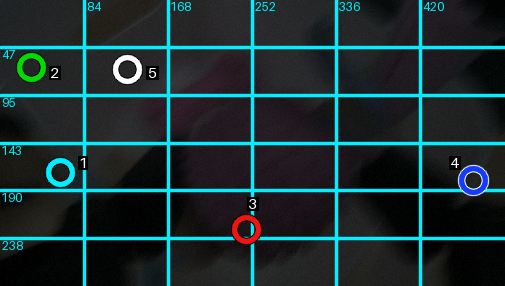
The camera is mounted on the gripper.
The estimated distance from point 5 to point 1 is 12.6 cm.
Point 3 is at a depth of 6.8 cm.
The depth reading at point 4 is 12.5 cm.
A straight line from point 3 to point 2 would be 18.7 cm long.
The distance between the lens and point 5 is 25.1 cm.
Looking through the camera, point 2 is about 16.7 cm away.
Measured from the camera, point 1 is 26.1 cm away.
